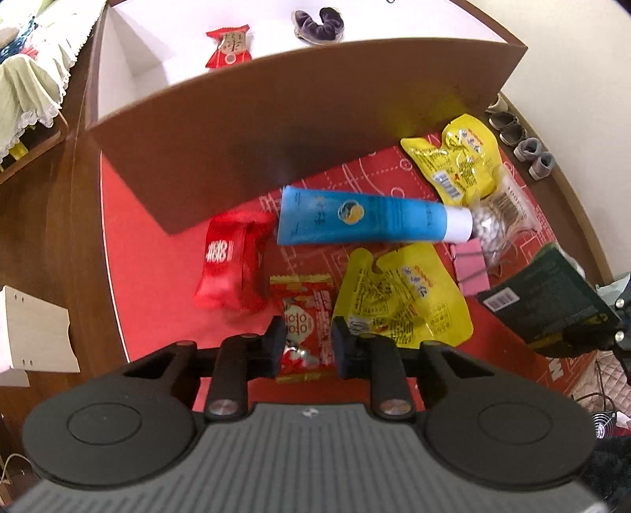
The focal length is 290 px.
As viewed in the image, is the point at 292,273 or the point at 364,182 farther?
the point at 364,182

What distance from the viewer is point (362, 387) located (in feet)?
0.58

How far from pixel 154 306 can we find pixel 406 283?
175 millimetres

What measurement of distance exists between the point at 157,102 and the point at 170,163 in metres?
0.04

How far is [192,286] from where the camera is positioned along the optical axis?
19.1cm

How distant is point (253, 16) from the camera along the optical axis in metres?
0.27

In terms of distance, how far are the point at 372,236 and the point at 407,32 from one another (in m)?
0.30

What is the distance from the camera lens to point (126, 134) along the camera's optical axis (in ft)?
0.34

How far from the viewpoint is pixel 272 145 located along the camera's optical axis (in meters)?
0.17

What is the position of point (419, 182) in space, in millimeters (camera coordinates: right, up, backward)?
(92, 59, -235)

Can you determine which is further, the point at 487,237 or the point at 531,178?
the point at 531,178

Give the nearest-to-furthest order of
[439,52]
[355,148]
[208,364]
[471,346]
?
[208,364] < [439,52] < [471,346] < [355,148]

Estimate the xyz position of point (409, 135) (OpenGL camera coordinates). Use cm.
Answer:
(8.9, 10.5, -24.1)

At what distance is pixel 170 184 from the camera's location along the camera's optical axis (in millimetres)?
153

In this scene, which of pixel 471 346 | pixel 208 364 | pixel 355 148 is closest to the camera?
pixel 208 364

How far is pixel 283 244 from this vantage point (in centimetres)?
20.3

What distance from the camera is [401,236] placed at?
0.20 m

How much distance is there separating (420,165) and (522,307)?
141 mm

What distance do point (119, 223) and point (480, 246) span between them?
0.28 m

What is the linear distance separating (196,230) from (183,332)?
0.07 m

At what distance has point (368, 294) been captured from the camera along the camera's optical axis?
17.3 cm

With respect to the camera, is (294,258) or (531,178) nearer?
(294,258)

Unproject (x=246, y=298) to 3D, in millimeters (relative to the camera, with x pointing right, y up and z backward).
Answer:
(-40, -28, -177)
